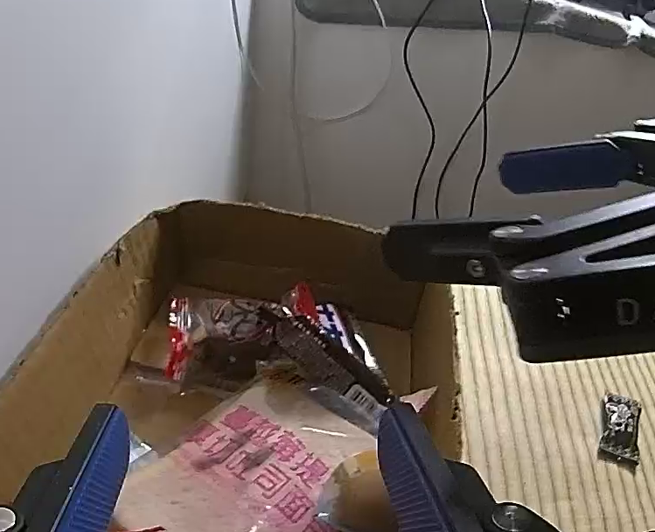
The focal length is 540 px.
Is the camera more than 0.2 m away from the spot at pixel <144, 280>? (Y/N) Y
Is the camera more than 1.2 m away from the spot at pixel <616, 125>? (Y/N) N
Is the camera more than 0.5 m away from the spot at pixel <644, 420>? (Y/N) N
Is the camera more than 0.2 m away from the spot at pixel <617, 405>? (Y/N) Y
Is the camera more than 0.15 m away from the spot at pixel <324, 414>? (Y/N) Y
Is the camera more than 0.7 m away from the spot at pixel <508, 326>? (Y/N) N
